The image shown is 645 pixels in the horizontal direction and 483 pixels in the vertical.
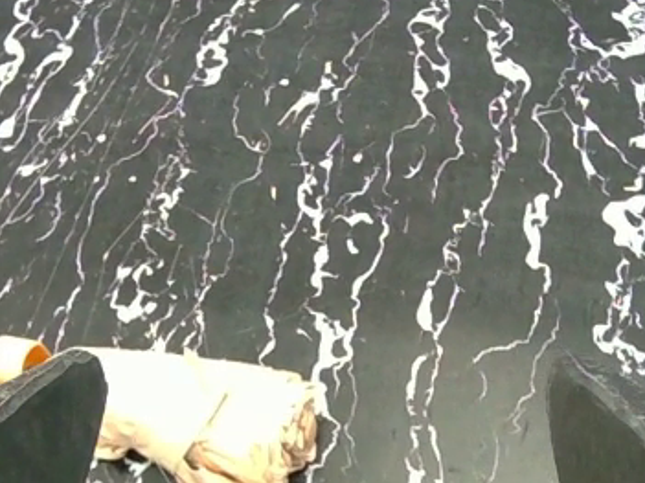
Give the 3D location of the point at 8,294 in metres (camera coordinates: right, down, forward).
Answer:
(-0.202, 0.035, 0.522)

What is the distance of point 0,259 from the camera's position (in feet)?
1.77

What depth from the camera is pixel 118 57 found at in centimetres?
62.1

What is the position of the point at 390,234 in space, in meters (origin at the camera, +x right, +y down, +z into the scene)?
(0.043, -0.004, 0.491)

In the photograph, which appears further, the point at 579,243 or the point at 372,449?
the point at 579,243

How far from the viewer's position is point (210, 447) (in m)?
0.39

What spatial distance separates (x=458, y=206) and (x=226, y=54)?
222 millimetres

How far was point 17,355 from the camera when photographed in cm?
43.3

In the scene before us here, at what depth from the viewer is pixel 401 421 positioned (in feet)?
1.40

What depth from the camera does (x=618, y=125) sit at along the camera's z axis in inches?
19.71

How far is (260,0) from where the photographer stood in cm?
62.5

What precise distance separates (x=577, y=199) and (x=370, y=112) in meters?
0.15

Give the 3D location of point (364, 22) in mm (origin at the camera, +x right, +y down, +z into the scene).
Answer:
(32, -160, 591)

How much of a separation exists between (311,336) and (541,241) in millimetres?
147

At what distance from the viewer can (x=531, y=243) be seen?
469 mm

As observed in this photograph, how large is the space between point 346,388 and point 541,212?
16.0cm

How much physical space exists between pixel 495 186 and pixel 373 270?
94mm

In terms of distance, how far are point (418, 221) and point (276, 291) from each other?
0.318ft

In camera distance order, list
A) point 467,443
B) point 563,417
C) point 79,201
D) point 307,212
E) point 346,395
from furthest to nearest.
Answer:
point 79,201 > point 307,212 > point 346,395 > point 467,443 > point 563,417

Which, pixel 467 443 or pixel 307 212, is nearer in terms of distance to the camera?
pixel 467 443

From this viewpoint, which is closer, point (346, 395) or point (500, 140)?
point (346, 395)

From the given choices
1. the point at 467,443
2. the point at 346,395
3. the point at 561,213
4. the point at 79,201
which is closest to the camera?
the point at 467,443

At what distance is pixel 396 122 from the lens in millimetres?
537
